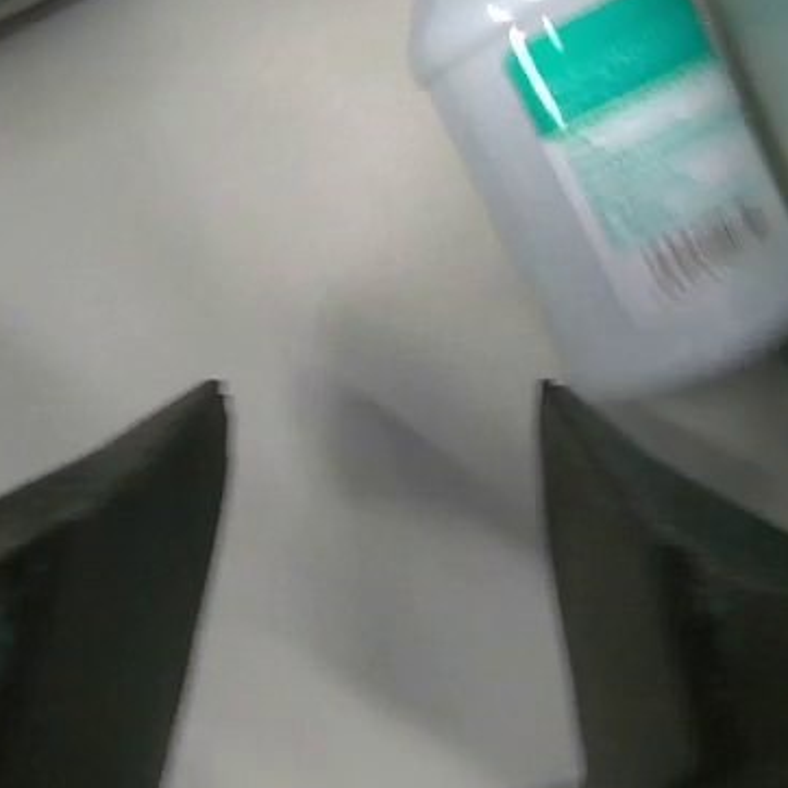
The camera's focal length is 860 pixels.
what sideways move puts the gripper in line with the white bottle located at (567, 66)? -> 2.7 cm right
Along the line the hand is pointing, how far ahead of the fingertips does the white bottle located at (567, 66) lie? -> 2.0 cm
